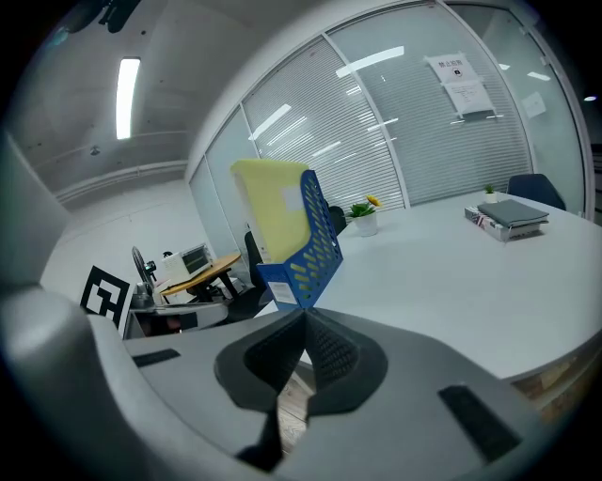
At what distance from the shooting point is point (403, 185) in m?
0.77

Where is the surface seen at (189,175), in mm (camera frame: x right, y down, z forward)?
(-2281, -1270, 2215)

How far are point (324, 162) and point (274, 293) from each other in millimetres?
1016

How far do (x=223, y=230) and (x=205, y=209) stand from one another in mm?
665

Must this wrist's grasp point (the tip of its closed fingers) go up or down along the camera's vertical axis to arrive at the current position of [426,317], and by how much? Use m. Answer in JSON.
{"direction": "down", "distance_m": 0.064}

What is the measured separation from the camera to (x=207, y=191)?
207.2cm

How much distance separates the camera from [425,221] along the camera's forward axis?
49.0cm

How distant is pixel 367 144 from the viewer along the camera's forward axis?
802mm

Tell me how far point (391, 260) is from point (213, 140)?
2.43m

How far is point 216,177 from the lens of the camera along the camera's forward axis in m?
1.79

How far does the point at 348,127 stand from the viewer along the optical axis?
81.3 centimetres

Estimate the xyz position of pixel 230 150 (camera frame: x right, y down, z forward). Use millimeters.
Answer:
(-904, -1083, 1456)

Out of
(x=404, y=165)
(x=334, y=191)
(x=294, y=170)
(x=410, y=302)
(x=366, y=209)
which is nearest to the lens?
(x=410, y=302)

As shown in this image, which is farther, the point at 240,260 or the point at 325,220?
the point at 240,260

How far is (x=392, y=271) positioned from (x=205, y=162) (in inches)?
106.29

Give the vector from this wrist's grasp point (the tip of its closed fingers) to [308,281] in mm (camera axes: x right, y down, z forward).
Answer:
(15, 36, 188)

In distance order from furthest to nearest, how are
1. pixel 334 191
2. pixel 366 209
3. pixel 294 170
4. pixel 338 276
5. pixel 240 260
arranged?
pixel 240 260
pixel 334 191
pixel 366 209
pixel 338 276
pixel 294 170

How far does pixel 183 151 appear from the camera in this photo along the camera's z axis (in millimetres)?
2046

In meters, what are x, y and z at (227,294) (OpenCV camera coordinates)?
(-1.460, 1.035, 2.376)

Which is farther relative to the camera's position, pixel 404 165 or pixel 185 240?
pixel 185 240

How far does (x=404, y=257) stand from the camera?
33.1 cm

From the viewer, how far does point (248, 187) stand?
23.6cm

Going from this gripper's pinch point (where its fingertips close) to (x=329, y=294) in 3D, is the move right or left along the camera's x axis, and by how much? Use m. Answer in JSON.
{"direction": "right", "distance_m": 0.063}

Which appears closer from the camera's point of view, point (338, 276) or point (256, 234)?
point (256, 234)

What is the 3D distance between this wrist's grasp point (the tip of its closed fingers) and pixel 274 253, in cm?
16.9

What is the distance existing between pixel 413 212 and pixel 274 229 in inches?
29.99

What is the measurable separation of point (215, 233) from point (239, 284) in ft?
3.41
